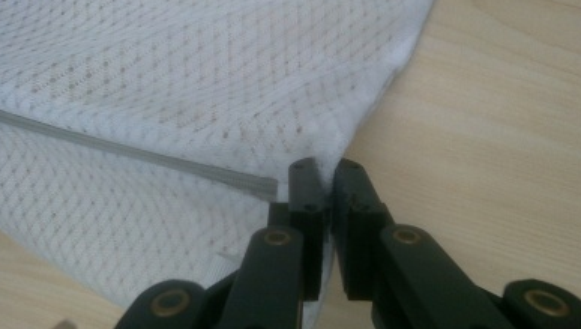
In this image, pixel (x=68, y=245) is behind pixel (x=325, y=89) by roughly 30 mm.
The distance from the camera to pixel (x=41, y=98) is 162 mm.
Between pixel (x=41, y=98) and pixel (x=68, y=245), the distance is 76 mm.
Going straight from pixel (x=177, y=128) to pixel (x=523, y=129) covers 157 mm.
